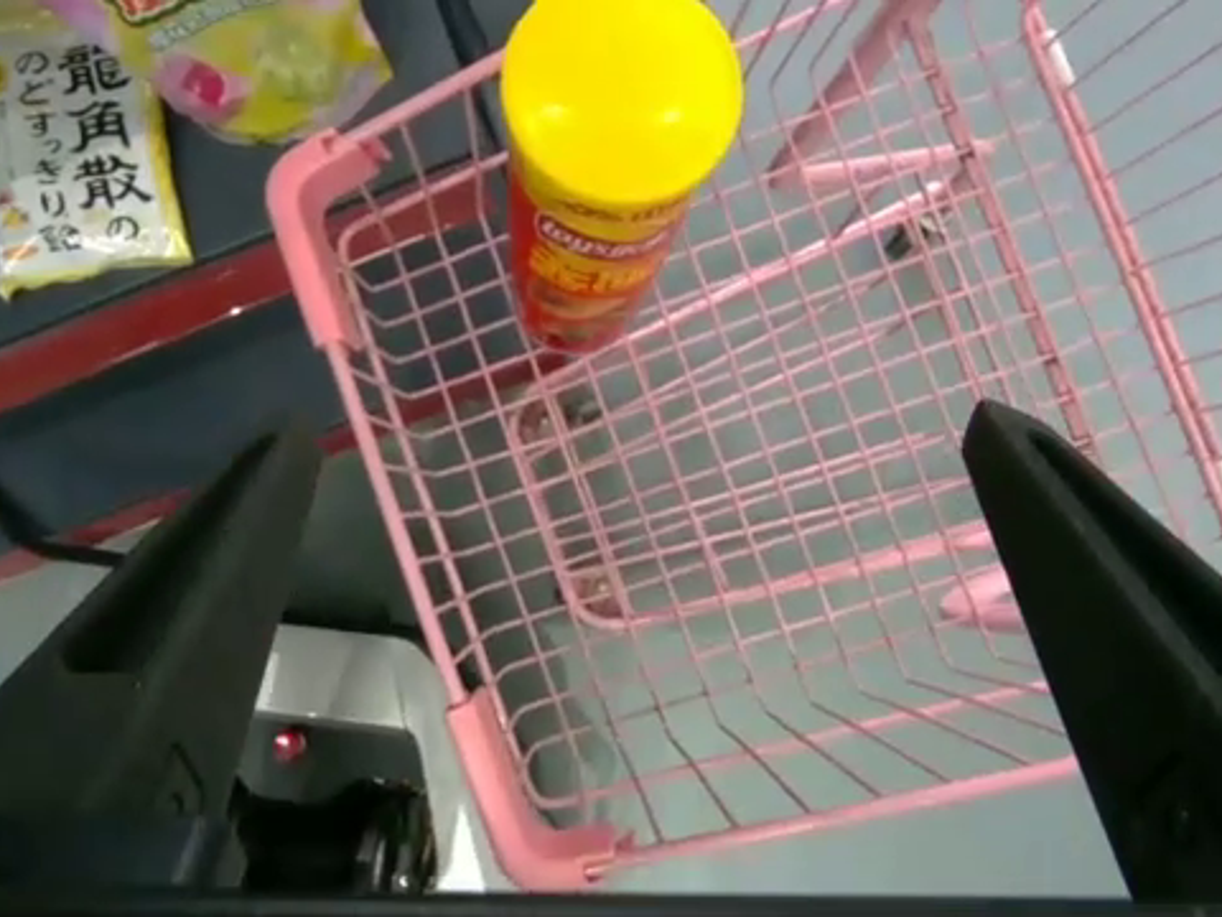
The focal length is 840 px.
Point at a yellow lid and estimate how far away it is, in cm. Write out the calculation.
Location: (619, 85)
Endpoints: (505, 103), (742, 103)
Apparent size = 742 - 505 = 237 px
Physical size ≈ 6.5 cm
Depth = focal length × physical size / apparent size = 840 × 6.5 / 237 = 23.0 cm
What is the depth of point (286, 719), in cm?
88.1
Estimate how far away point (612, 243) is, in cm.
26.5
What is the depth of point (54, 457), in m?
0.960
